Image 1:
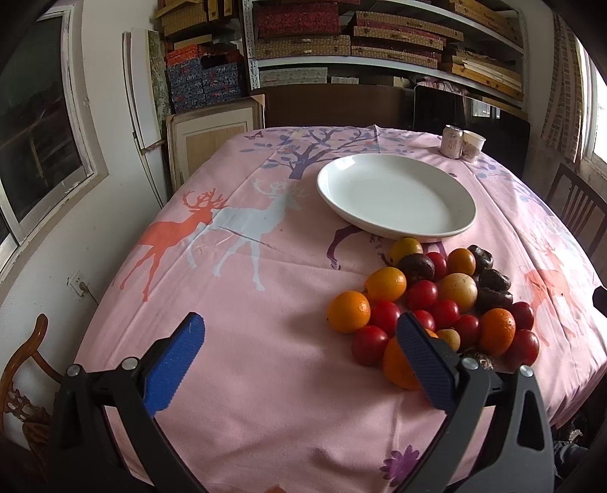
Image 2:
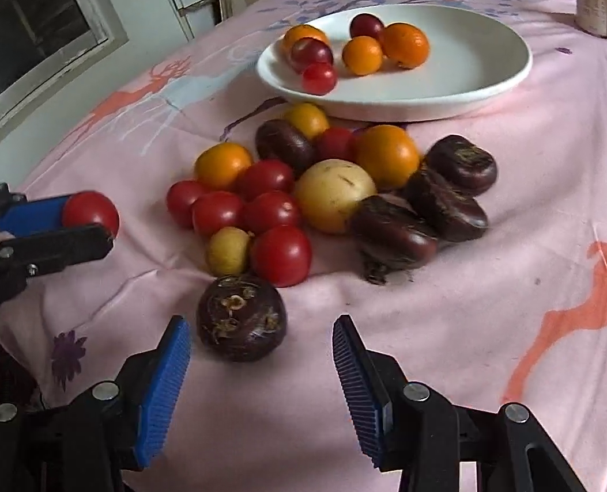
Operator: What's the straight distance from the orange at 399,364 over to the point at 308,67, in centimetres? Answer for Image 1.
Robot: 146.3 centimeters
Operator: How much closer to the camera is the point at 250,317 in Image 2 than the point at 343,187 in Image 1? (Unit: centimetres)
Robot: 22.5 centimeters
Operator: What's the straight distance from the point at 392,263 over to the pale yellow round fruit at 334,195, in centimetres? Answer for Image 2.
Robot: 4.8 centimeters
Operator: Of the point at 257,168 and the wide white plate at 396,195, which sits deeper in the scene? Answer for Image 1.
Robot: the point at 257,168
